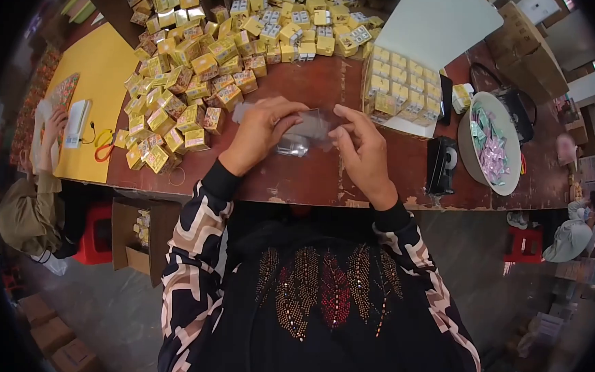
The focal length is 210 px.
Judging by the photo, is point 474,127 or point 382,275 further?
point 474,127

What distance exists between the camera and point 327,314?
0.673ft

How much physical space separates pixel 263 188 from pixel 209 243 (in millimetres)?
177

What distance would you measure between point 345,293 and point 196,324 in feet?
0.61

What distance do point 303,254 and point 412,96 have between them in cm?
42.2

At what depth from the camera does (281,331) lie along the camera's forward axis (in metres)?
0.19

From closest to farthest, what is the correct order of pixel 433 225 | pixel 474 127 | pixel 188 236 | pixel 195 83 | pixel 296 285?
1. pixel 296 285
2. pixel 188 236
3. pixel 195 83
4. pixel 474 127
5. pixel 433 225

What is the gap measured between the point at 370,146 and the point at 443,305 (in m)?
0.27

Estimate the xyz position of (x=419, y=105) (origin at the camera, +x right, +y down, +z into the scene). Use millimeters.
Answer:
(289, -194, 415)

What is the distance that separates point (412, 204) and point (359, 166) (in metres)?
0.29

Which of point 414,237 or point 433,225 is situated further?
point 433,225

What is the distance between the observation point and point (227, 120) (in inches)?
18.38

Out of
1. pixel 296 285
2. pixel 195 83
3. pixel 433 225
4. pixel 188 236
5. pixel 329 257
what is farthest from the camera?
pixel 433 225

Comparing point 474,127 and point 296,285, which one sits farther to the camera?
point 474,127

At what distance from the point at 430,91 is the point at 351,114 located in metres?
0.31

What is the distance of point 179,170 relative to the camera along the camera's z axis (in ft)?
1.48

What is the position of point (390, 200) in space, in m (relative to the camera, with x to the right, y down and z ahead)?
(0.153, 0.024, 0.323)

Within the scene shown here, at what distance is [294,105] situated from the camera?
0.31 metres

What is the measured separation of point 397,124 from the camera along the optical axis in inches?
19.07

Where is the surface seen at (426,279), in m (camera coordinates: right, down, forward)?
(0.224, 0.165, 0.291)

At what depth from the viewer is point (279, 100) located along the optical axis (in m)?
0.31

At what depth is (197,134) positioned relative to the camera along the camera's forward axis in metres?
0.41

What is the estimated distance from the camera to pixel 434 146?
1.521 feet
